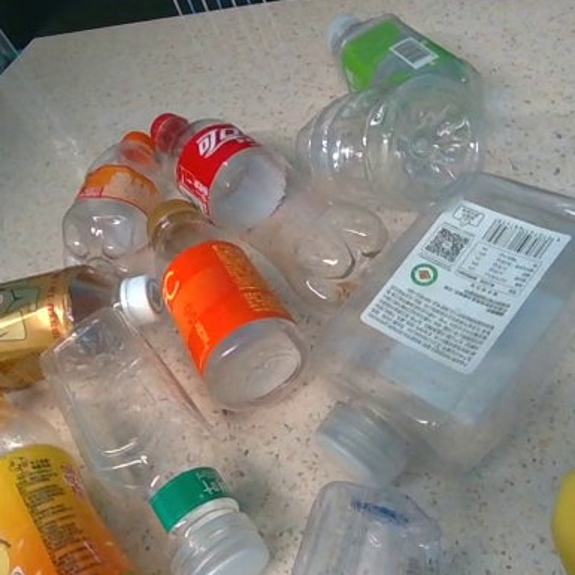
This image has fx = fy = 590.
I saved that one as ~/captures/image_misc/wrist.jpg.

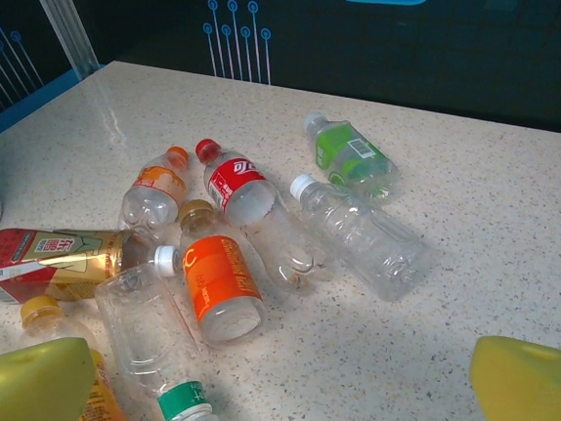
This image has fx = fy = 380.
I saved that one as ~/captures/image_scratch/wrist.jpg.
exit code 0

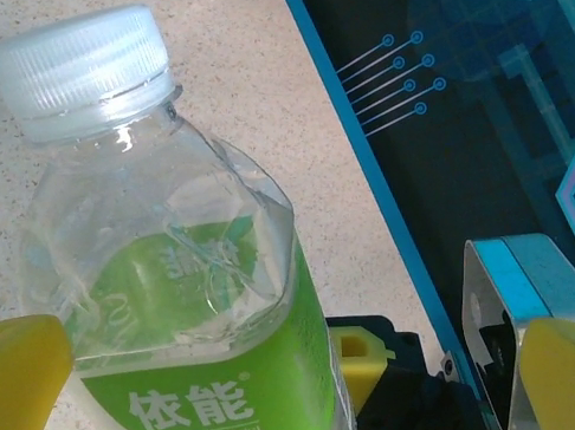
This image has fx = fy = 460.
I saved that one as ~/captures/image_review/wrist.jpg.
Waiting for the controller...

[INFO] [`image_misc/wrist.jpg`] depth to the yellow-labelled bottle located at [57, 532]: 262 millimetres
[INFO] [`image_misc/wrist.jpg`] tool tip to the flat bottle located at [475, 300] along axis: 164 millimetres
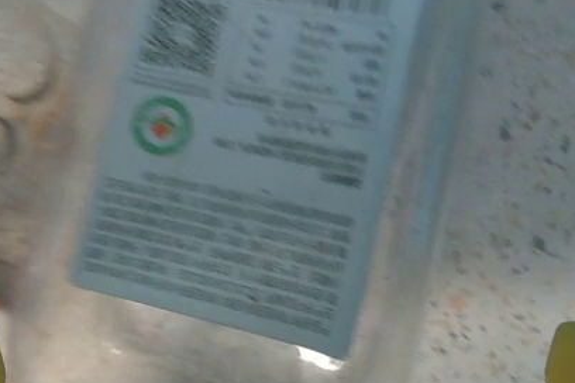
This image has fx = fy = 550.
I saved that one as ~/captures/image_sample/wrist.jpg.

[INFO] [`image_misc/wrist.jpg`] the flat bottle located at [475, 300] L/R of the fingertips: right
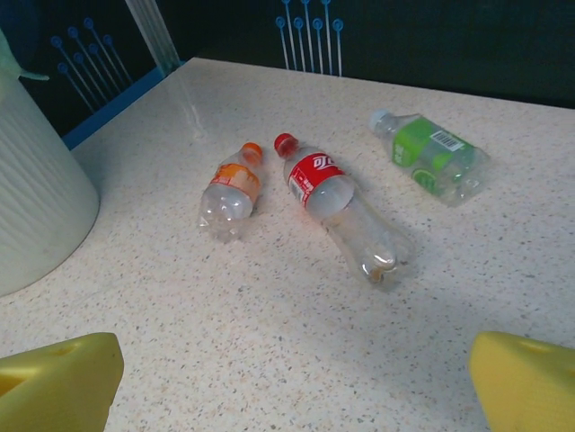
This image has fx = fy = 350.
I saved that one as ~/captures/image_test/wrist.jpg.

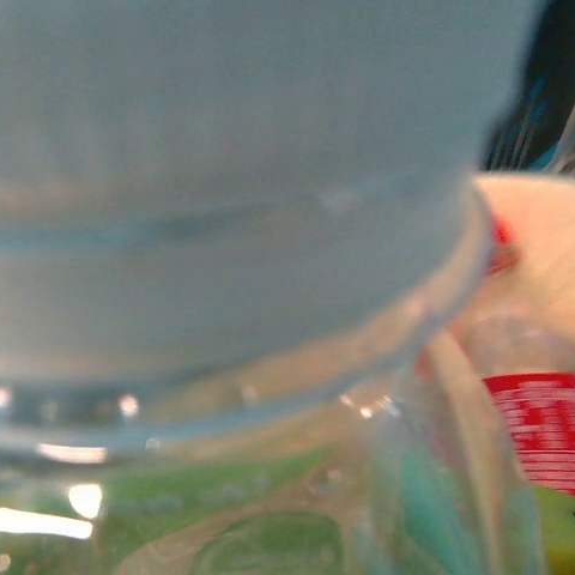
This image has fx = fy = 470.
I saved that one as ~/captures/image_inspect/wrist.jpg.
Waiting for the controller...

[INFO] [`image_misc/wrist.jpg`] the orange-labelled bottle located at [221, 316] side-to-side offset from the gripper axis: left 18 millimetres
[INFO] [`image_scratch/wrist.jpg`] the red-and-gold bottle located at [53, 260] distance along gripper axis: 221 millimetres
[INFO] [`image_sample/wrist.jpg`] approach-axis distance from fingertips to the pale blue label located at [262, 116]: 36 millimetres
